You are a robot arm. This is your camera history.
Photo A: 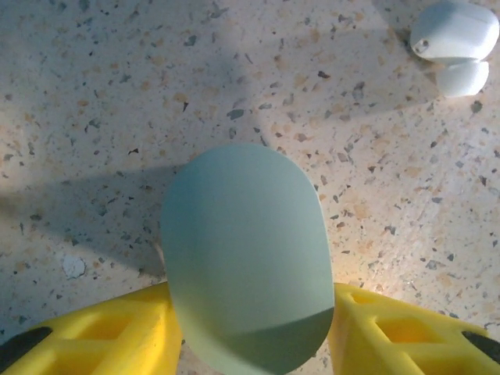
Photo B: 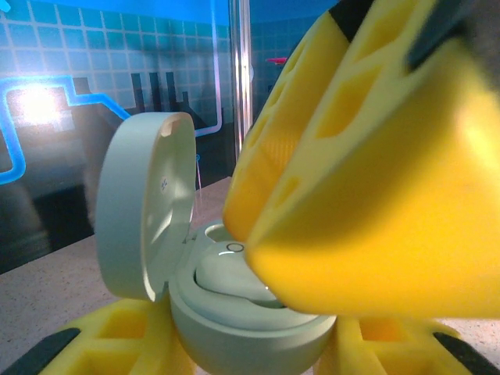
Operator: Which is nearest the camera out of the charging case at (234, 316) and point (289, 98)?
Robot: the charging case at (234, 316)
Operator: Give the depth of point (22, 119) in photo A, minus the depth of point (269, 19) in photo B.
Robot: -65.8 centimetres
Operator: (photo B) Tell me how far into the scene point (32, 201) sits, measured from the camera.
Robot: roughly 50.6 centimetres
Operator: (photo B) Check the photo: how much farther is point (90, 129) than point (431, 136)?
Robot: roughly 53.3 centimetres
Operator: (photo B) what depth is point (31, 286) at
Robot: roughly 44.9 centimetres
